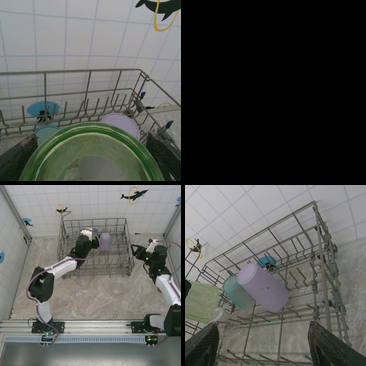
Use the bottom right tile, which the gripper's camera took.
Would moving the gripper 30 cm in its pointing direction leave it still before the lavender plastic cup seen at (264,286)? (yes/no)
no

